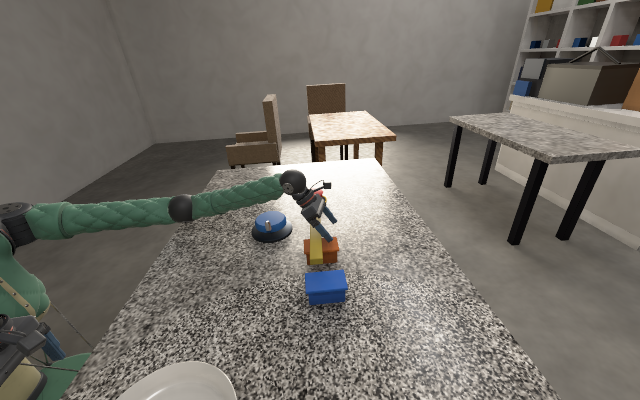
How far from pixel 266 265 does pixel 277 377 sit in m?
0.363

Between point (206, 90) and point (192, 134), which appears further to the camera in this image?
point (192, 134)

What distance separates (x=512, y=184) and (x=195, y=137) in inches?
209.46

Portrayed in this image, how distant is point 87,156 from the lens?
12.089 ft

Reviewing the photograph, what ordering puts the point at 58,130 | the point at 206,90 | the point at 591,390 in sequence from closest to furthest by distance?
1. the point at 591,390
2. the point at 58,130
3. the point at 206,90

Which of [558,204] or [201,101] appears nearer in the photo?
[558,204]

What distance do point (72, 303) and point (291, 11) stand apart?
488.3cm

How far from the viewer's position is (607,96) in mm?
2217

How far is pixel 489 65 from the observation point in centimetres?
519.0

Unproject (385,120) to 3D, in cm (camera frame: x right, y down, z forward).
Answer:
(134.3, -163.0, 553.1)

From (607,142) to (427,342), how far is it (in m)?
2.170

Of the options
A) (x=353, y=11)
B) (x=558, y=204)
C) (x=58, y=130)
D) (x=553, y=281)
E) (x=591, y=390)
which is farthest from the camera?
(x=353, y=11)

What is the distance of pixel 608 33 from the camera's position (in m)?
3.039

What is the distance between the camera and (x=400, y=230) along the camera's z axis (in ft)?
3.348

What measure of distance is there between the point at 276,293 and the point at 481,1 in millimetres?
6142

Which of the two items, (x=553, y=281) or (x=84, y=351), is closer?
(x=84, y=351)

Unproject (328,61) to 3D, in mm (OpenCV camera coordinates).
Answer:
(156, -2537, 4942)

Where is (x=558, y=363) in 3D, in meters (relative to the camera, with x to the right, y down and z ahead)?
(1.158, 0.794, 1.310)

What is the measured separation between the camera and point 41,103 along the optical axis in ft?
10.149

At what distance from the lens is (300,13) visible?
4568 millimetres

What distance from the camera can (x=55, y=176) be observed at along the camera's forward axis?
319.0 centimetres

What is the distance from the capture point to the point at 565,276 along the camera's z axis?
178.9 centimetres

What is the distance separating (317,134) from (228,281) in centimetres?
186.2
